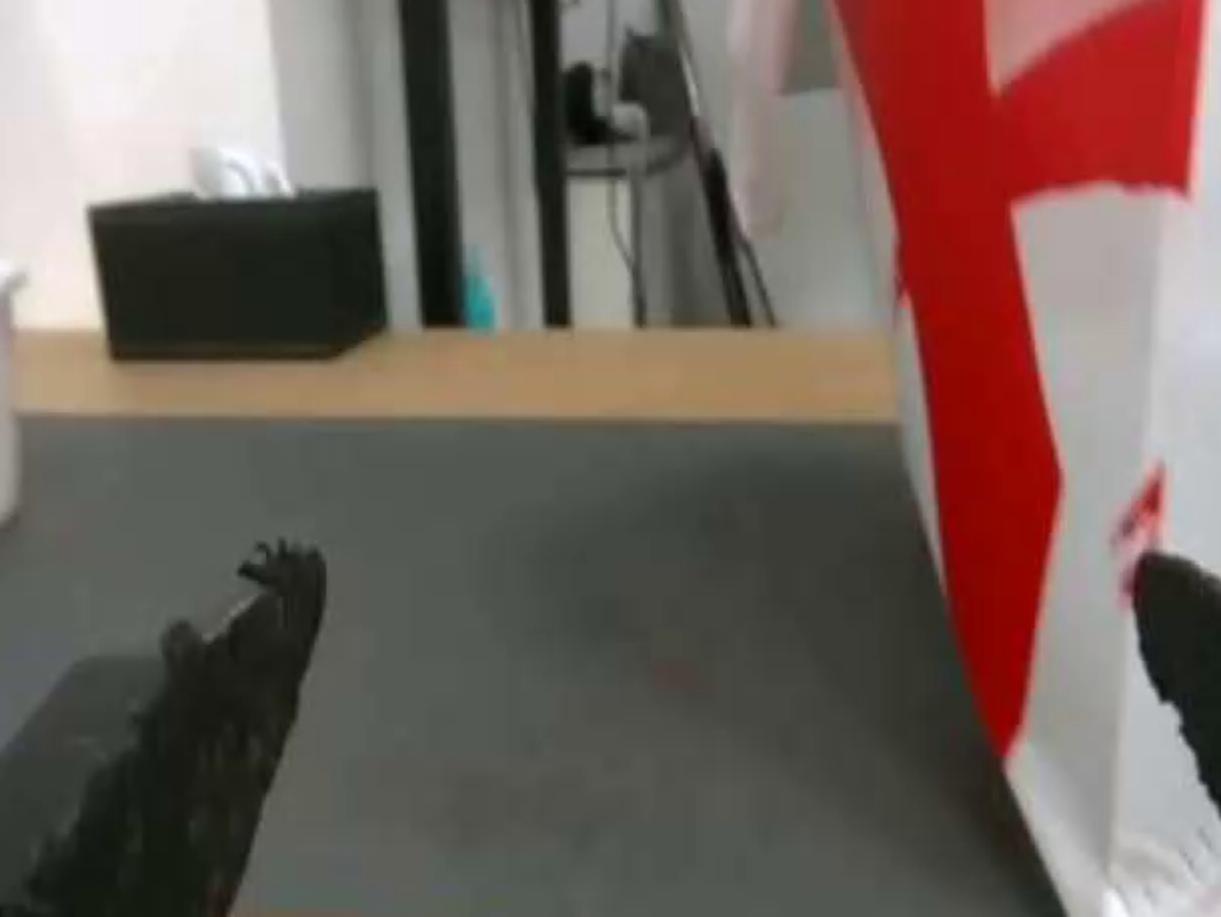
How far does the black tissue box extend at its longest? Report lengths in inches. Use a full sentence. The maximum extent of the black tissue box is roughly 8.9 inches.
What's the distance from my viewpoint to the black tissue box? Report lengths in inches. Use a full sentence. The scene depth at the black tissue box is 31.0 inches.
